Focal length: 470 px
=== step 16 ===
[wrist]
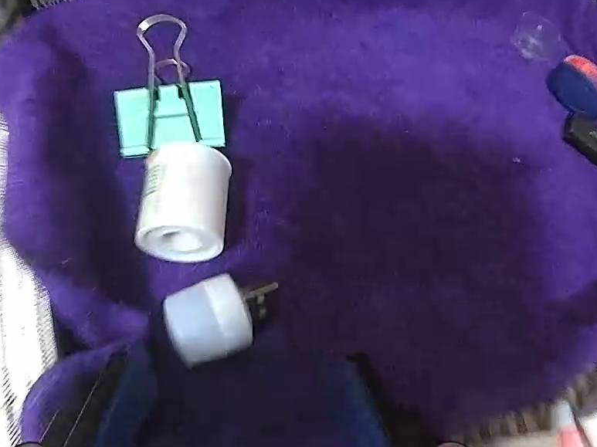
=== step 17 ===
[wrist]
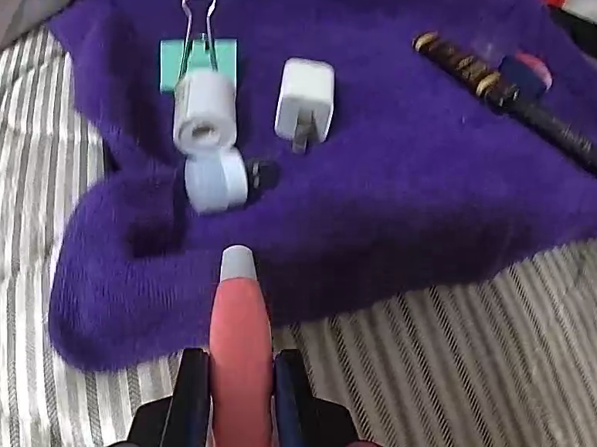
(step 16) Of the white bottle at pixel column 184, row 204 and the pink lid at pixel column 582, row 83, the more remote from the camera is the pink lid.
